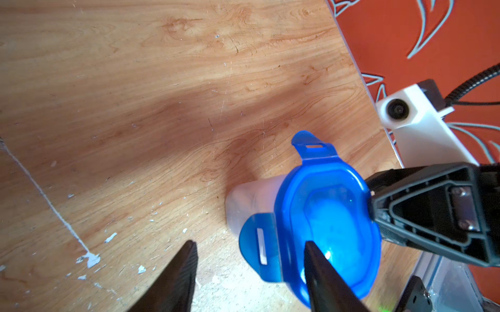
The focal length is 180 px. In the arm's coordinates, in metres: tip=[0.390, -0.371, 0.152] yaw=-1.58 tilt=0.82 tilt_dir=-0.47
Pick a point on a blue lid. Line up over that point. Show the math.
Blue lid: at (323, 193)
Where the gripper would land: (206, 221)
Gap right in the image ≈ 0.052 m
Gap up in the image ≈ 0.027 m
Image right, in the arm's axes = (cos(yaw), sin(yaw)) = (cos(-1.58), sin(-1.58)) = (-0.009, -1.000)
Image up, in the arm's axes = (-sin(yaw), cos(yaw)) = (1.000, -0.009)
Move = gap right * image right + gap up * image up = 0.052 * (-0.009, -1.000) + 0.027 * (1.000, -0.009) = (0.027, -0.052) m
Target = tip + move = (0.390, -0.371) + (0.027, -0.052) = (0.417, -0.423) m
Length of the move = sqrt(0.027^2 + (-0.052)^2) = 0.059 m
Lined up already (within 0.02 m)? 0.059 >= 0.02, so no
